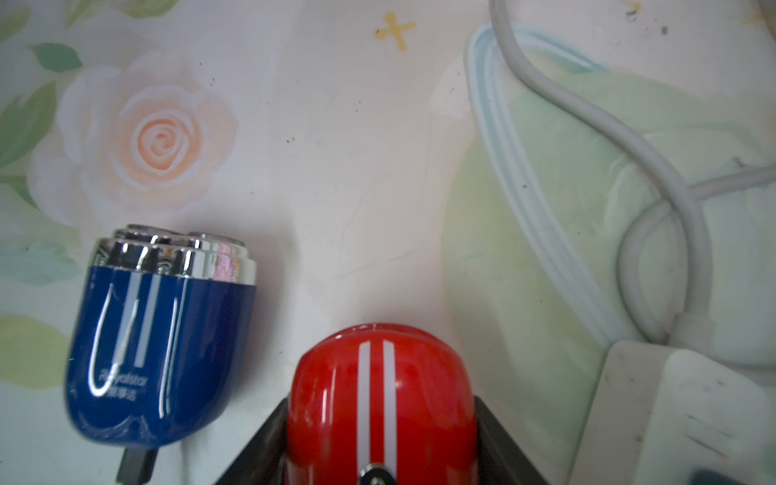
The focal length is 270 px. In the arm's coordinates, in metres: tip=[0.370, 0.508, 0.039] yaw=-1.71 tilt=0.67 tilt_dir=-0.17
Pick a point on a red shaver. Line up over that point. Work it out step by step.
Red shaver: pixel (378, 390)
Going straight down, the gripper lands at: (382, 409)
Offset right in the picture ≈ -0.002 m
Offset up in the picture ≈ 0.013 m
Picture right, in the arm's axes = (cos(yaw), sin(yaw)) = (cos(-1.71), sin(-1.71)) = (-0.139, -0.990)
Picture up, in the arm's axes = (-sin(yaw), cos(yaw)) = (0.990, -0.139)
Move = offset right × picture right + offset up × picture up = -0.002 × (-0.139, -0.990) + 0.013 × (0.990, -0.139) = (0.013, 0.000) m
Target = tip + move = (0.370, 0.508) + (0.013, 0.000) = (0.383, 0.508) m
Distance to move = √(0.013² + 0.000²) = 0.013 m
Lined up before moving (within 0.02 m)? 0.013 < 0.02, so yes
